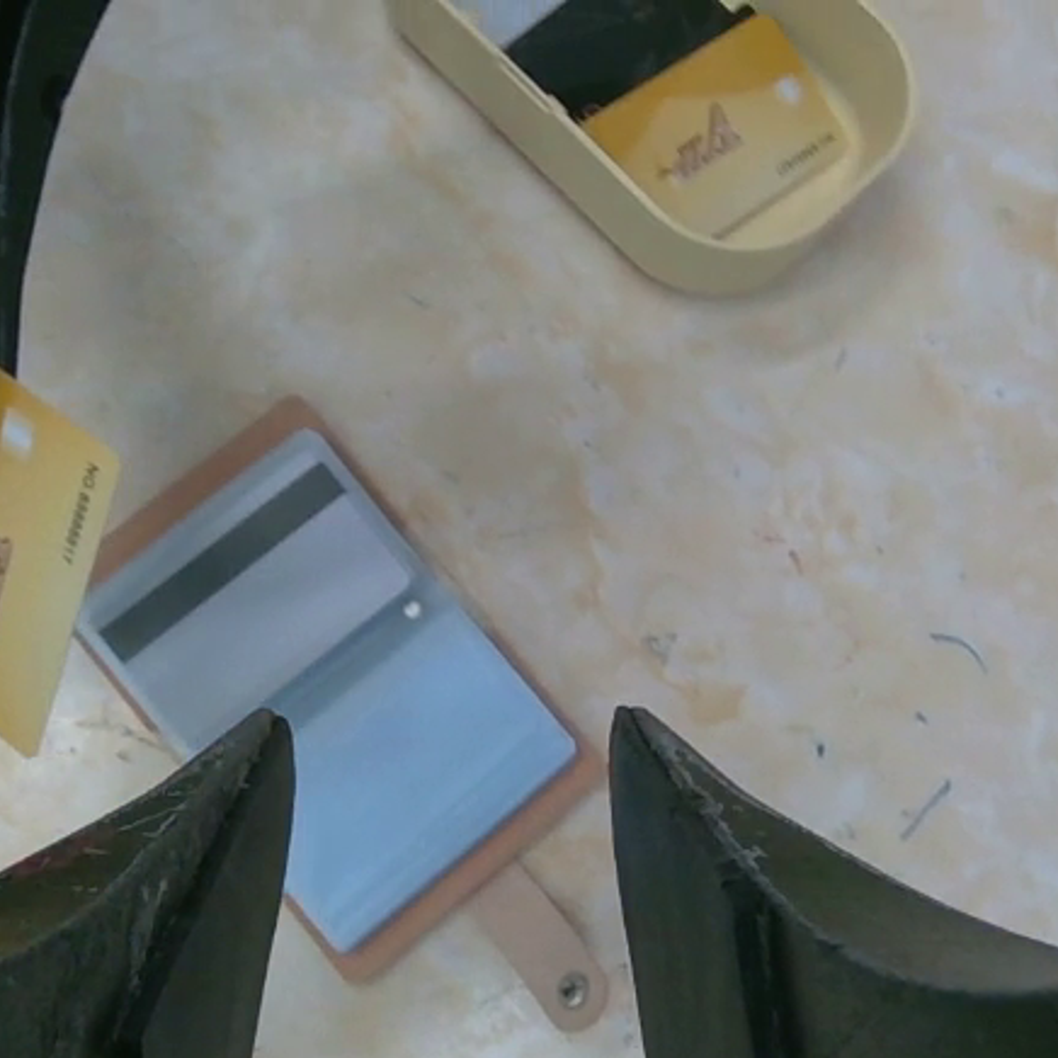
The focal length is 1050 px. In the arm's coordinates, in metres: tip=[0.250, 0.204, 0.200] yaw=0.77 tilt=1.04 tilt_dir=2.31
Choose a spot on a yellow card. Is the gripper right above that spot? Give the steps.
Yellow card: pixel (3, 520)
Going straight down, the gripper lands at: (424, 755)
Offset right in the picture ≈ -0.096 m
Offset up in the picture ≈ 0.048 m
Picture right, in the arm's axes = (cos(yaw), sin(yaw)) = (cos(0.77), sin(0.77)) = (0.718, 0.696)
Picture up, in the arm's axes = (-sin(yaw), cos(yaw)) = (-0.696, 0.718)
Move = offset right · picture right + offset up · picture up = -0.096 · (0.718, 0.696) + 0.048 · (-0.696, 0.718) = (-0.102, -0.032) m
Goal = tip + move = (0.250, 0.204) + (-0.102, -0.032) = (0.148, 0.172) m
Distance to move = √((-0.102)² + (-0.032)²) = 0.107 m
Lined up (within 0.02 m)? 0.107 ≥ 0.02, so no
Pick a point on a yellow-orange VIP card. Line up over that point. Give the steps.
Yellow-orange VIP card: pixel (724, 132)
Going straight down, the gripper lands at: (424, 755)
Offset right in the picture ≈ 0.100 m
Offset up in the picture ≈ 0.211 m
Picture right, in the arm's axes = (cos(yaw), sin(yaw)) = (cos(0.77), sin(0.77)) = (0.718, 0.696)
Picture up, in the arm's axes = (-sin(yaw), cos(yaw)) = (-0.696, 0.718)
Move = offset right · picture right + offset up · picture up = 0.100 · (0.718, 0.696) + 0.211 · (-0.696, 0.718) = (-0.075, 0.221) m
Goal = tip + move = (0.250, 0.204) + (-0.075, 0.221) = (0.175, 0.425) m
Distance to move = √((-0.075)² + 0.221²) = 0.233 m
Lined up already (within 0.02 m)? 0.233 ≥ 0.02, so no
